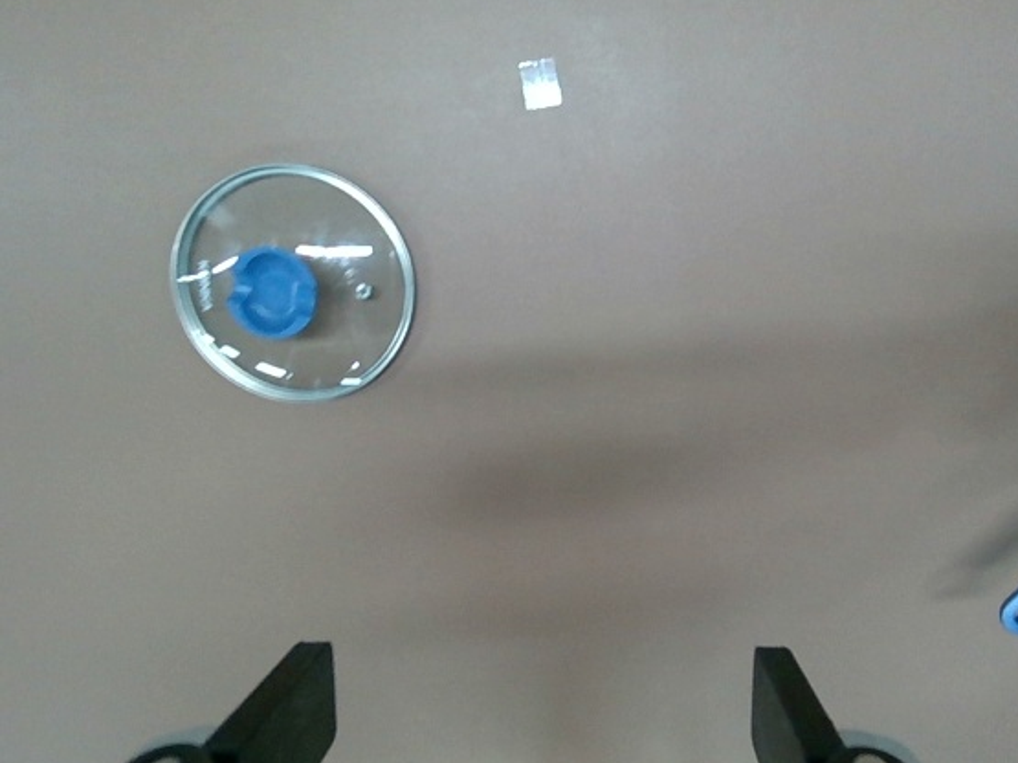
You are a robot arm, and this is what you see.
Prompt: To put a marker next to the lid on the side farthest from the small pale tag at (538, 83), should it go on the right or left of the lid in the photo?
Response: Left

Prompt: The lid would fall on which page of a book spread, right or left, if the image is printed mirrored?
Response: Right

